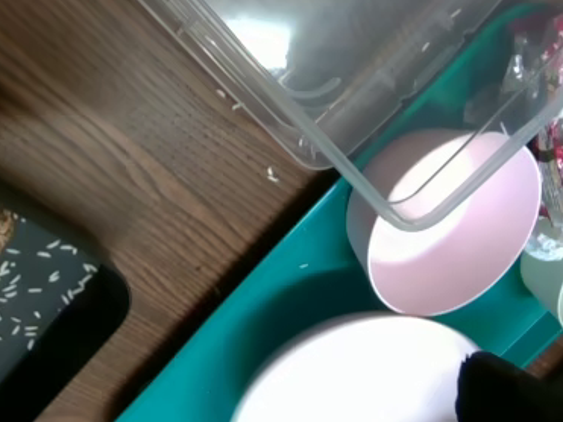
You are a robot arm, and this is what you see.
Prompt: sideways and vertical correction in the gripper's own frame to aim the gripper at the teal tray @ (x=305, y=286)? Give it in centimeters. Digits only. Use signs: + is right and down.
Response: 5.4, 12.6

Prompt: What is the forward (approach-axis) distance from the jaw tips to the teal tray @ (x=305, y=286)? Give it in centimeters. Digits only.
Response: 19.8

